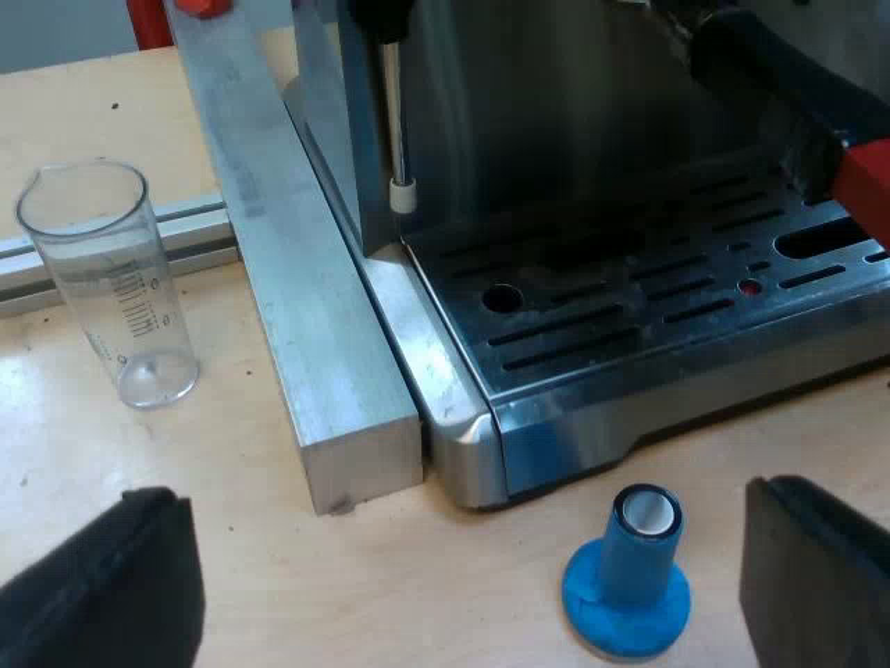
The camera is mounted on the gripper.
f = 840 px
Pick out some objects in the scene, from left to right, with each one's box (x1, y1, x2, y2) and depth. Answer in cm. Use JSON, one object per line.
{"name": "clear plastic measuring cup", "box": [17, 159, 197, 408], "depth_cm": 38.4}
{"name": "silver espresso machine", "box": [285, 0, 890, 508], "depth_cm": 40.8}
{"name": "blue plastic tamper", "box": [562, 484, 691, 658], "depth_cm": 31.7}
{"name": "black portafilter", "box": [649, 0, 890, 206], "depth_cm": 23.4}

